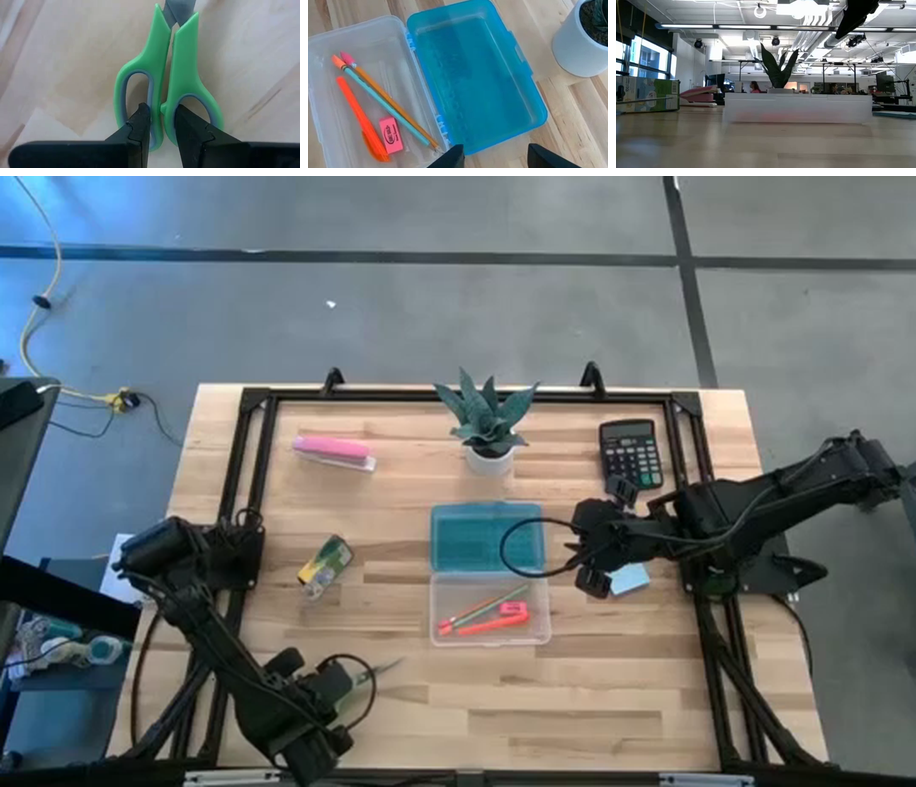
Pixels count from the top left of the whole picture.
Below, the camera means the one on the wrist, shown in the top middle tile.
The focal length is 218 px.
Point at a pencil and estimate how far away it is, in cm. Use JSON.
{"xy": [387, 105], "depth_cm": 28.8}
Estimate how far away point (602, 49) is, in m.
0.279
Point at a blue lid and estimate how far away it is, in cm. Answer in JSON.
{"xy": [474, 75], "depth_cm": 32.4}
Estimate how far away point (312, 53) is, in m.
0.281
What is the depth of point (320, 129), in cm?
25.0
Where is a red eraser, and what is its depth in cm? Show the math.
Location: (391, 136)
Endpoints: (386, 117), (395, 151)
Span in the image = √((395 − 386)² + (151 − 117)²) = 35 px
Physical span ≈ 4.7 cm
Distance = focal length × physical span / span in the image = 218 × 4.7 / 35 = 29.3 cm
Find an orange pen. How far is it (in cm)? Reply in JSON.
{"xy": [366, 122], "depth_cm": 28.0}
